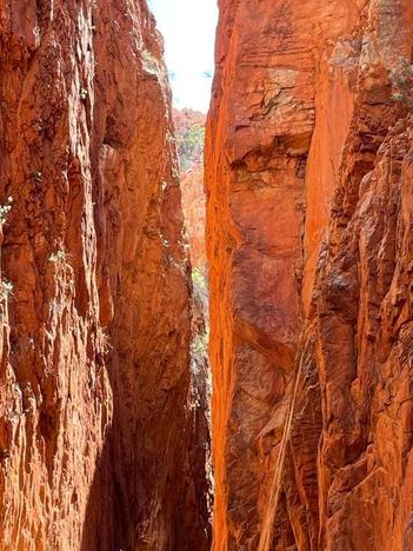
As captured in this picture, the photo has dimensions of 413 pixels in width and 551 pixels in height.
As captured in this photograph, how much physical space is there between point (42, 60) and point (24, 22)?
5.37ft

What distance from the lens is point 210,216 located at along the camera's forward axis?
2366cm

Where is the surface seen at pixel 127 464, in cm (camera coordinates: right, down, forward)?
(-266, 634, 3626)

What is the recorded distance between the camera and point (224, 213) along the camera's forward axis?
21131 mm

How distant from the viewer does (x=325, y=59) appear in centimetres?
1992

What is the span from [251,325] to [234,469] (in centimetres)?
247

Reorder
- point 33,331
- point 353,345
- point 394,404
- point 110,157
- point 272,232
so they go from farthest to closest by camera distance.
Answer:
point 110,157 > point 33,331 > point 272,232 > point 353,345 > point 394,404

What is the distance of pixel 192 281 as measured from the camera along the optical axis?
39.7 m

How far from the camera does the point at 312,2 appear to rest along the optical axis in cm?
2074

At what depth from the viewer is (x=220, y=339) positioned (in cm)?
2136

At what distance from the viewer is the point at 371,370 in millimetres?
12429

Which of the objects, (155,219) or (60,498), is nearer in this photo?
(60,498)

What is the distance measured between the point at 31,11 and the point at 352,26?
25.2 ft

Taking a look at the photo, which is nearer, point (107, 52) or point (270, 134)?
point (270, 134)

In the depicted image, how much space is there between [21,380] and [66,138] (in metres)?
6.67

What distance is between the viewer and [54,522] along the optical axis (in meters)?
24.6

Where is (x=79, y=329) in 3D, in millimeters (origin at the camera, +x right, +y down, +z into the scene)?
(-3373, 1420, 28439)

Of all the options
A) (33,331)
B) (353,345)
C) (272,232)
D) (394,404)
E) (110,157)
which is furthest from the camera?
(110,157)

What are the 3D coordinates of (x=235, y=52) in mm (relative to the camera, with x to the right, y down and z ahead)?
(576, -4386, 21122)

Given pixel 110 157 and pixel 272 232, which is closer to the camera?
pixel 272 232

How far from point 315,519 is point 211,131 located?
40.4 ft

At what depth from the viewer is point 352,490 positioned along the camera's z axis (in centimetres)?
1228

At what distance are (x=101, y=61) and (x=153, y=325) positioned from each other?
30.1 feet
